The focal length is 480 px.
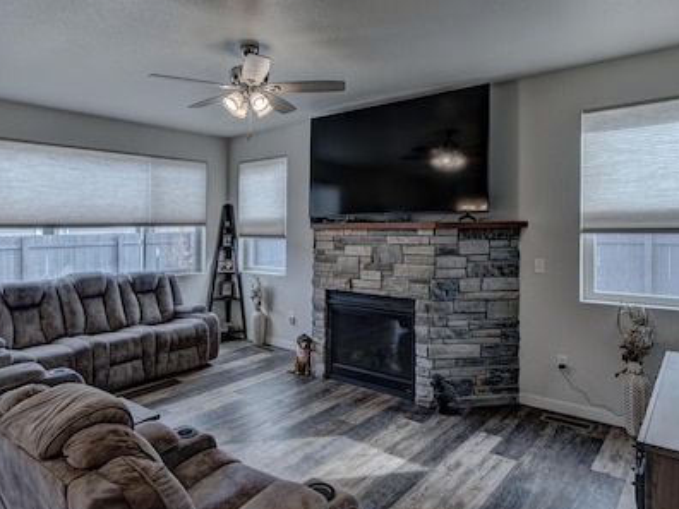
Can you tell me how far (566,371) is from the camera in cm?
399

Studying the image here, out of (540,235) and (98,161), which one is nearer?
(540,235)

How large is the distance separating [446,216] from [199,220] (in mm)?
3222

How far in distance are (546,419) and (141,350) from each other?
3.53m

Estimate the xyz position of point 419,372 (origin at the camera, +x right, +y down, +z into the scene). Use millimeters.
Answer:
(658, 996, 4198)

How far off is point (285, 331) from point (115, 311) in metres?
2.01

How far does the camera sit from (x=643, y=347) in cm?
350

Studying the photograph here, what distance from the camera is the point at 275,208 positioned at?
5.87m

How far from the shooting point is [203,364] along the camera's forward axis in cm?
504

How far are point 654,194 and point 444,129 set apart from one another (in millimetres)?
1585

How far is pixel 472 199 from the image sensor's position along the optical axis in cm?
410

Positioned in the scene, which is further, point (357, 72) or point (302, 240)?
point (302, 240)

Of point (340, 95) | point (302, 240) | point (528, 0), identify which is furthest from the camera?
point (302, 240)

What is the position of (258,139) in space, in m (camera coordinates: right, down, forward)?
(-1.06, -1.48, 5.98)

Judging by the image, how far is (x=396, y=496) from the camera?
2817mm

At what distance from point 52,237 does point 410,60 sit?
12.9 feet

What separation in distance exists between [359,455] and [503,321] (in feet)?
5.66

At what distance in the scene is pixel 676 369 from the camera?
261 cm

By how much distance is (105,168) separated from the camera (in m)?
5.07

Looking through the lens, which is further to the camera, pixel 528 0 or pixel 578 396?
pixel 578 396

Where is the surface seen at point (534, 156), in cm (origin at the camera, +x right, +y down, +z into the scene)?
(158, -82, 404)

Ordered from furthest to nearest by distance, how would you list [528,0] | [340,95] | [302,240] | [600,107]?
[302,240]
[340,95]
[600,107]
[528,0]

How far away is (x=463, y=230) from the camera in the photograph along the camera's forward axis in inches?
161
